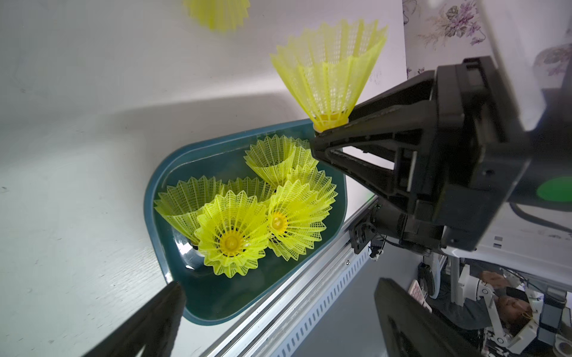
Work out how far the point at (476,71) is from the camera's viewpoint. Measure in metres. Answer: Estimated at 0.109 metres.
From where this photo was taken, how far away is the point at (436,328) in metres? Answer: Around 0.063 metres.
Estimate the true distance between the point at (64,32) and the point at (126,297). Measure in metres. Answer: Somewhere around 0.221 metres.
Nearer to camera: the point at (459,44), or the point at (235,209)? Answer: Should be the point at (235,209).
